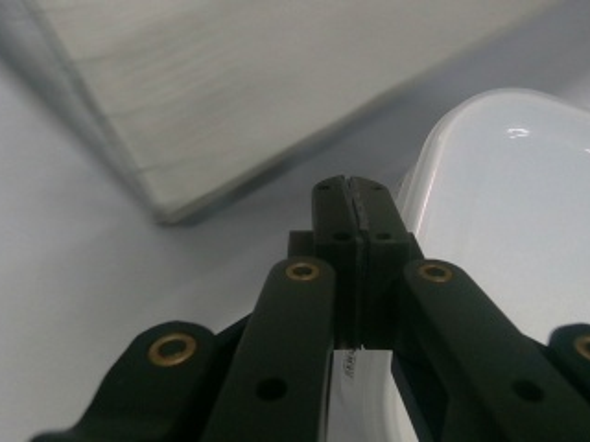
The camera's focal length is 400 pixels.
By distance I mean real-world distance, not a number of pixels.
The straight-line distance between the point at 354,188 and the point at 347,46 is 8 cm.
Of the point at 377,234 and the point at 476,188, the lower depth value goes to the point at 377,234.
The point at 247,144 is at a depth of 15 cm.
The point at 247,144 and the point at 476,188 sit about 9 cm from each other.
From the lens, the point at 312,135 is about 15 cm away.
